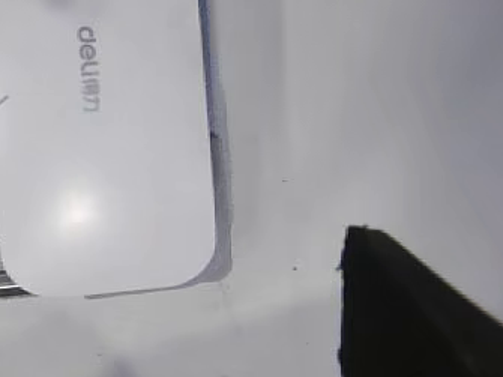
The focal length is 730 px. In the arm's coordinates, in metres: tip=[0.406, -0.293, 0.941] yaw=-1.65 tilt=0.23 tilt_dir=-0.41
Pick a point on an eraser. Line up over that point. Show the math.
Eraser: at (84, 60)
Going straight down, the gripper lands at: (129, 151)
Offset right in the image: about -0.012 m
Offset up in the image: about 0.025 m
Image right, in the arm's axes = (cos(yaw), sin(yaw)) = (cos(-1.65), sin(-1.65)) = (-0.079, -0.997)
Image up, in the arm's axes = (-sin(yaw), cos(yaw)) = (0.997, -0.079)
Move = offset right * image right + offset up * image up = -0.012 * (-0.079, -0.997) + 0.025 * (0.997, -0.079) = (0.026, 0.010) m
Goal = tip + move = (0.406, -0.293) + (0.026, 0.010) = (0.432, -0.283) m
Length of the move = sqrt(0.026^2 + 0.010^2) = 0.028 m
Lined up to begin with (within 0.02 m)? 0.028 >= 0.02, so no
